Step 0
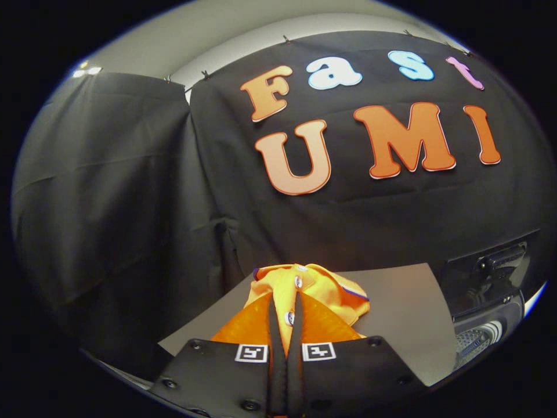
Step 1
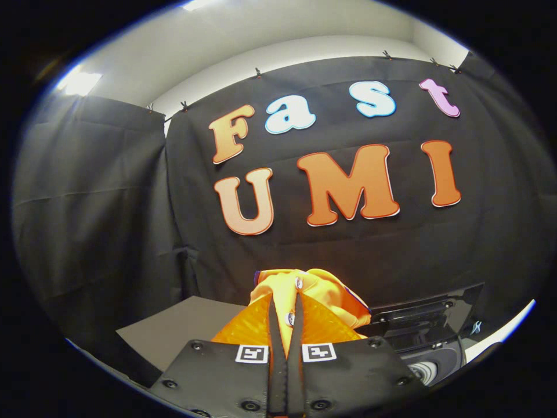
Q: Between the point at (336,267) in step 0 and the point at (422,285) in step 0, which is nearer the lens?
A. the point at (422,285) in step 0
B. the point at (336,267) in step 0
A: A. the point at (422,285) in step 0
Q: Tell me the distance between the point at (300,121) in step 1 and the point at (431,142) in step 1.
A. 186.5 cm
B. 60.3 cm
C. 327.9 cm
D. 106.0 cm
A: B. 60.3 cm
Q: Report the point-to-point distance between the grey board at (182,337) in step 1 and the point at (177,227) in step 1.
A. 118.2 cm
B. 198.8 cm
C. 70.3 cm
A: C. 70.3 cm
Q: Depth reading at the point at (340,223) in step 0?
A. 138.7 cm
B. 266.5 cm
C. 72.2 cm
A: C. 72.2 cm
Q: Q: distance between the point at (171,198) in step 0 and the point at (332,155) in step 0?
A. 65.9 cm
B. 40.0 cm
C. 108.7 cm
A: A. 65.9 cm
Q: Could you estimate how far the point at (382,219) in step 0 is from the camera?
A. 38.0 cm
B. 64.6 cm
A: B. 64.6 cm
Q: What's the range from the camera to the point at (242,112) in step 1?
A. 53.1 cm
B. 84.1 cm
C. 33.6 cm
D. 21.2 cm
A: B. 84.1 cm
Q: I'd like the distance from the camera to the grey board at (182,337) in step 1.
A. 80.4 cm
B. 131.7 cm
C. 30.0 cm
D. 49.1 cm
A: C. 30.0 cm
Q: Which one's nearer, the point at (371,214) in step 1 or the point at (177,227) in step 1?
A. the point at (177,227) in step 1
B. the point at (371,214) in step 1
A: B. the point at (371,214) in step 1
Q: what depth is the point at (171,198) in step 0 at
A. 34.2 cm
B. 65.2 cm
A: B. 65.2 cm
